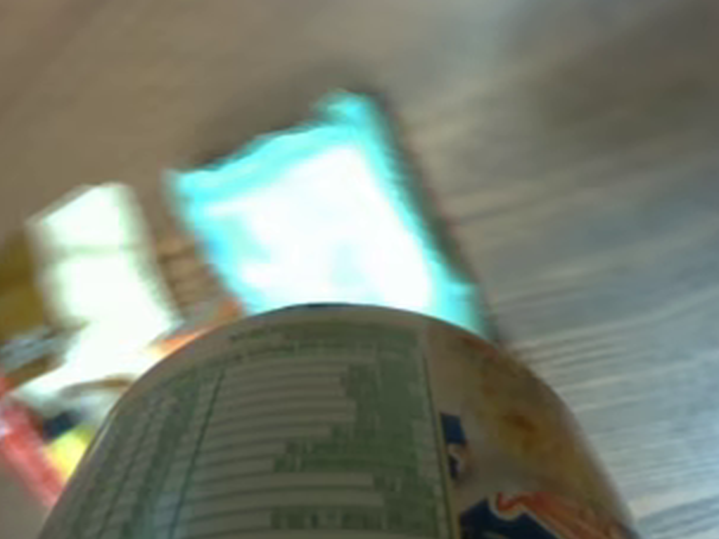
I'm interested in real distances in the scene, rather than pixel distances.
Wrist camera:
Going straight from the spot at [387, 195] to the spot at [558, 46] covers 2.6 in.
For the spot at [295, 402] versus the spot at [387, 195], closer to the camera is the spot at [295, 402].
Between the spot at [86, 238] and the spot at [418, 297], the more distant from the lens is the spot at [86, 238].
The spot at [86, 238] and the spot at [297, 333] are 10.3 in apart.
The camera sees the spot at [297, 333] at a depth of 3.3 in.
The straight-line distance between the spot at [428, 3] and the spot at [418, 297] is 3.6 in.
